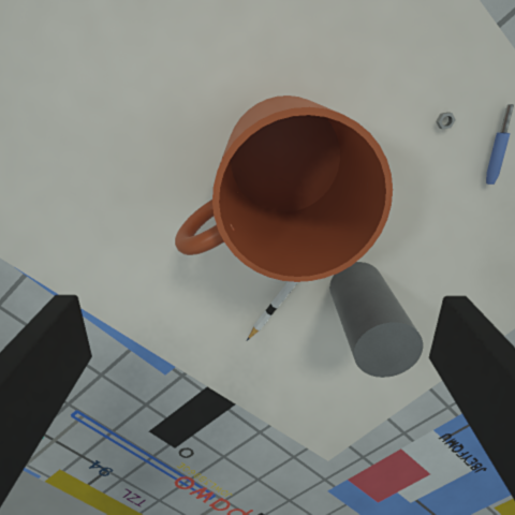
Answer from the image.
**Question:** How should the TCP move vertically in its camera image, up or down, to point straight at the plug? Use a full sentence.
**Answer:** To point right at the plug, the image-frame shift for the gripper is up.

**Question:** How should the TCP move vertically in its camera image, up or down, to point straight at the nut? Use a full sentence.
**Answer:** To point right at the nut, the image-frame shift for the gripper is up.

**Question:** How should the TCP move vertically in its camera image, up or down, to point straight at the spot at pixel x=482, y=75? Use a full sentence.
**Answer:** To point right at the spot at pixel x=482, y=75, the image-frame shift for the gripper is up.

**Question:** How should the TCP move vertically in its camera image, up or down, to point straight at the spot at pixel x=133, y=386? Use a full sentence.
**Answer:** To point right at the spot at pixel x=133, y=386, the image-frame shift for the gripper is down.

